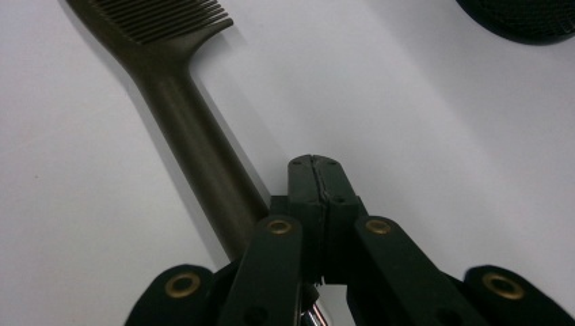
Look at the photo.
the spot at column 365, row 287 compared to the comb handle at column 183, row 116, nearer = the spot at column 365, row 287
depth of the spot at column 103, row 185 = 10.7 centimetres
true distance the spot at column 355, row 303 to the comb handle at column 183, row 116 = 8.0 centimetres
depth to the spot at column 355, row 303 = 7.0 centimetres
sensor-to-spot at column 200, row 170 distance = 8.8 centimetres
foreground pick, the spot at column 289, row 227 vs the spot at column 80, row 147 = the spot at column 289, row 227
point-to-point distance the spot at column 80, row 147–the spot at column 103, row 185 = 1.8 centimetres
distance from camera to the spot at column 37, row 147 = 10.8 centimetres
